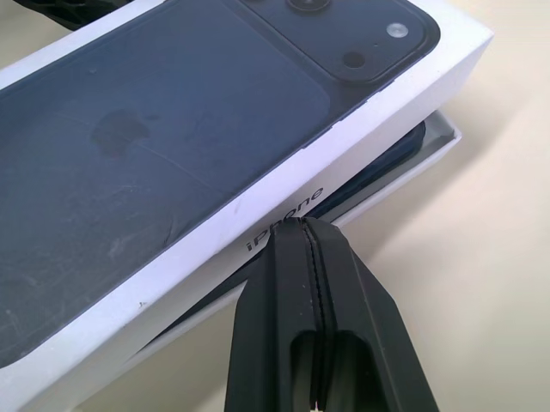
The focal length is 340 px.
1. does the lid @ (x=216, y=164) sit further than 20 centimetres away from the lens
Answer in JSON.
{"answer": false}
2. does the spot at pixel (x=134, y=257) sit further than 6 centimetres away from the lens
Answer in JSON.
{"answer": true}
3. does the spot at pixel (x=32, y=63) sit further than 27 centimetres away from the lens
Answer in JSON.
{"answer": false}
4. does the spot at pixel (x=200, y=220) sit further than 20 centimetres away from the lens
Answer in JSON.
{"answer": false}
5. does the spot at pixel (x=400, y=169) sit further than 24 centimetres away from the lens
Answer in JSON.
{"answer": false}
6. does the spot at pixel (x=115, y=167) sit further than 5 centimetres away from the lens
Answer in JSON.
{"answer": true}
